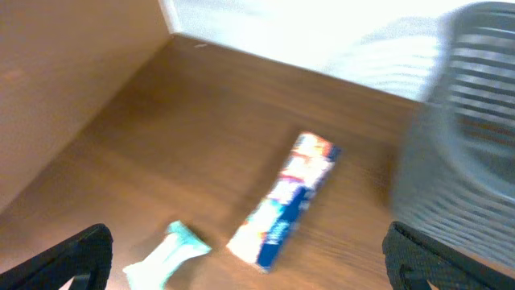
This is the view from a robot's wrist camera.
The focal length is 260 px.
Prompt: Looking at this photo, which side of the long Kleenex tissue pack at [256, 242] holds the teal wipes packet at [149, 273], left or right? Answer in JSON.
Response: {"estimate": "left"}

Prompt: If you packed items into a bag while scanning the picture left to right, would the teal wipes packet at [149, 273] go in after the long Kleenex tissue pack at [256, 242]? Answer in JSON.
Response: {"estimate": "no"}

